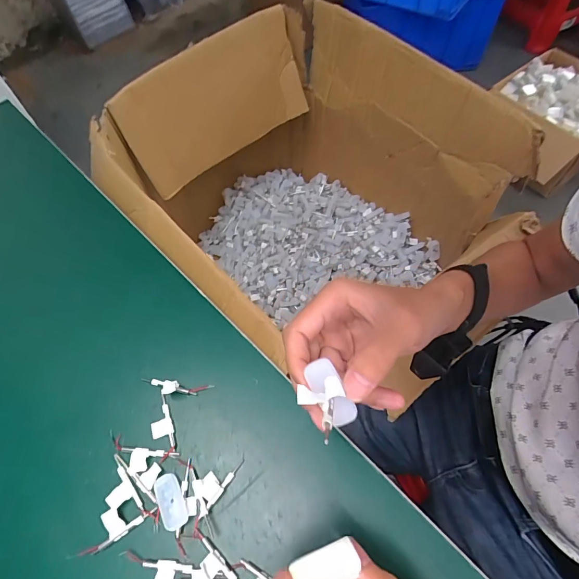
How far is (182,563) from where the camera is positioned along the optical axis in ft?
0.936

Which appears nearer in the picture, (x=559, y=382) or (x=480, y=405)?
(x=559, y=382)

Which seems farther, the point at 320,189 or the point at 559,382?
the point at 320,189

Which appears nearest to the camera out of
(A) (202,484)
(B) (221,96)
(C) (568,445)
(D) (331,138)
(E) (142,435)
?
(A) (202,484)

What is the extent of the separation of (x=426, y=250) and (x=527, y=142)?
0.927ft

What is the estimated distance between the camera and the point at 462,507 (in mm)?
468

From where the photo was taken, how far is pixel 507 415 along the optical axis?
45.1cm

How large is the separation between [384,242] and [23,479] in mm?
700

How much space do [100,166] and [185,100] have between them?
0.628 feet

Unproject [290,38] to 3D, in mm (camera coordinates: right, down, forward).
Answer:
(1, -452, 685)

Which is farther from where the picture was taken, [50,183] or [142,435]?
[50,183]

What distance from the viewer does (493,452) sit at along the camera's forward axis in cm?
47.0

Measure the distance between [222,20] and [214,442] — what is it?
1.854 meters

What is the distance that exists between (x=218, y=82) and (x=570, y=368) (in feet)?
2.155

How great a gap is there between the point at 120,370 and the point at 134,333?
0.141ft

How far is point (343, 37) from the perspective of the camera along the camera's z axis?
0.625 m

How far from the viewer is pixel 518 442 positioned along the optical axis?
42.3 centimetres

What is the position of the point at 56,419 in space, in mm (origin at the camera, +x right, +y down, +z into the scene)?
(-228, 127, 357)

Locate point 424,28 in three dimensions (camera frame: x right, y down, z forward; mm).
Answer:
(463, -898, 1314)

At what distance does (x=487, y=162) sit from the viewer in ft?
1.832

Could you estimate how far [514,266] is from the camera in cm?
39.0

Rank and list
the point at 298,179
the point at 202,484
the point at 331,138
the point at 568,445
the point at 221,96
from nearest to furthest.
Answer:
the point at 202,484, the point at 568,445, the point at 221,96, the point at 331,138, the point at 298,179

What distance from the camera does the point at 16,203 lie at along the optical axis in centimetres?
53.6
